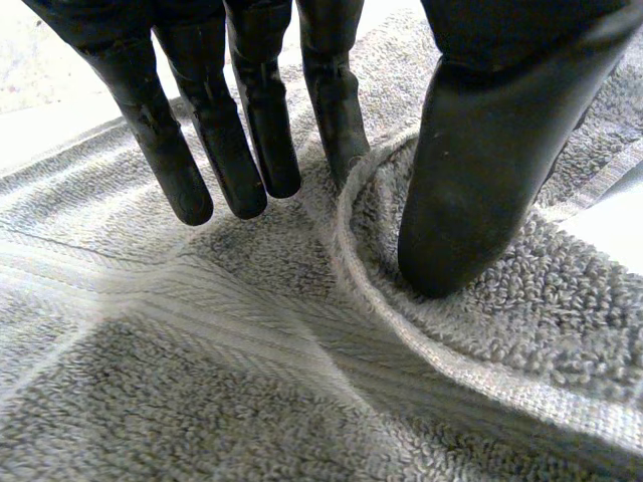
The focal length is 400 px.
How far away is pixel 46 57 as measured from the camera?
1.796ft

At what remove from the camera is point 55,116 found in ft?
1.599

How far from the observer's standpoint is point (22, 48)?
1.740 feet

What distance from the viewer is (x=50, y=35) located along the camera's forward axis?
540 millimetres

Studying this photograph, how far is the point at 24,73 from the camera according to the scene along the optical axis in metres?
0.543

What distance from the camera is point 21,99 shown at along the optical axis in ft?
1.816
